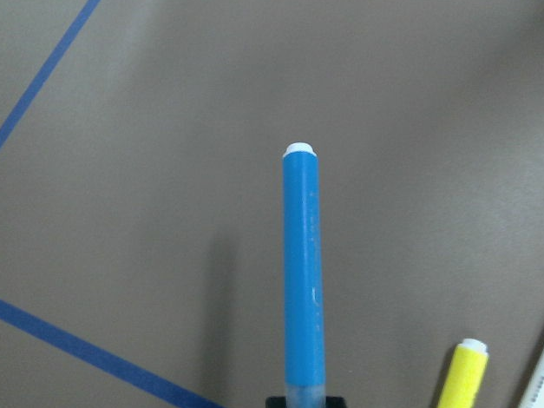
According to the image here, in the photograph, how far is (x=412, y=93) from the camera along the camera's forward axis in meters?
0.283

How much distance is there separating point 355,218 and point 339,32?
5.80 inches

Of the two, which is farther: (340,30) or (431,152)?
(340,30)

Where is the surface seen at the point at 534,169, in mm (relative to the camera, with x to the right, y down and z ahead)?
(170, -22, 259)

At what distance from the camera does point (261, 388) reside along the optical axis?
228 millimetres

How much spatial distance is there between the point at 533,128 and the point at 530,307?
0.120 metres

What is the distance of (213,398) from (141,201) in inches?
5.15

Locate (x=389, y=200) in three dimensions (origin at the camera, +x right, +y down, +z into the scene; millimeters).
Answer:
(75, -2, 258)

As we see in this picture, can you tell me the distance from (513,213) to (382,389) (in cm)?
13.4

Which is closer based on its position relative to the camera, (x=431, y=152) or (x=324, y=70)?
(x=431, y=152)

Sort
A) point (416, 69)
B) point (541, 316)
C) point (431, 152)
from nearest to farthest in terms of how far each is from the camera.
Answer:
1. point (541, 316)
2. point (431, 152)
3. point (416, 69)

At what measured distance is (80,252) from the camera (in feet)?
0.856

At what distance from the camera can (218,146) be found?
27.9 cm

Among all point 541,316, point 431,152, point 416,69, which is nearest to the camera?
point 541,316

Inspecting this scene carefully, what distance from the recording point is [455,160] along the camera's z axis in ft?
0.866

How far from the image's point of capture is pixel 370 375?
8.89 inches

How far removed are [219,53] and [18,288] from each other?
0.214 metres

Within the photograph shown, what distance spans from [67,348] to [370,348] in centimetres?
18.1

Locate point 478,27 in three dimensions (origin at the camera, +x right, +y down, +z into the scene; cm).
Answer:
(15.4, -13.2, 29.7)

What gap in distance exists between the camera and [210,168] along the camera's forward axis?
0.274 metres

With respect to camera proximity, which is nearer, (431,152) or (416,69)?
(431,152)

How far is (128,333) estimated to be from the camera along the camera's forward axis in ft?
0.795

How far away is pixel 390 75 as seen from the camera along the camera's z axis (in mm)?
288
